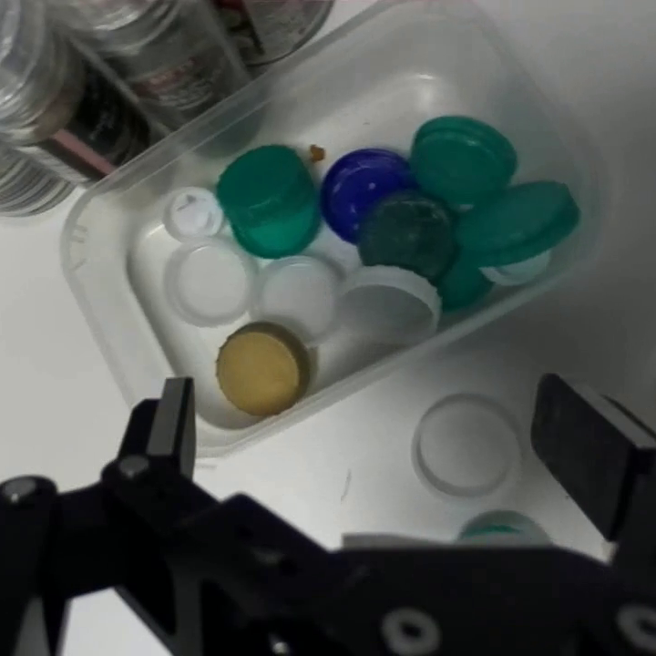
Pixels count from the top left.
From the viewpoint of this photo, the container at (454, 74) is 0.26 m away.
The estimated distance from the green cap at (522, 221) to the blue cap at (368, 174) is 0.06 m.
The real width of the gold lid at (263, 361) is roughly 0.04 m.
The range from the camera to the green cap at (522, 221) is 0.22 m.
